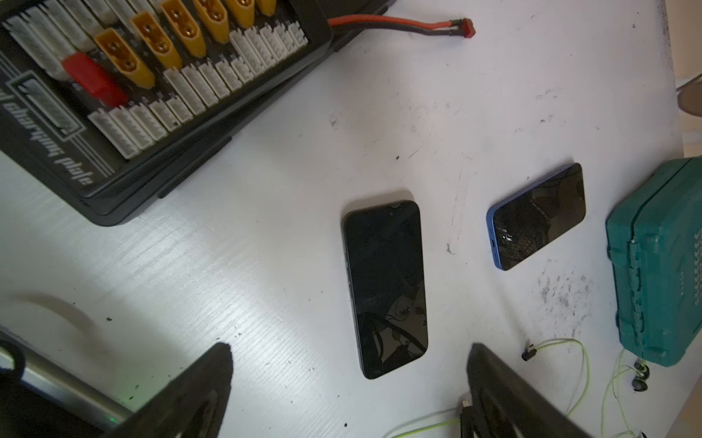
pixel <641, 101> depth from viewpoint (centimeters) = 33.3
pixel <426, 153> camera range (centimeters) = 21.9
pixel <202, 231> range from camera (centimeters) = 16.4
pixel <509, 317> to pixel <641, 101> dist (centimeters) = 33.5
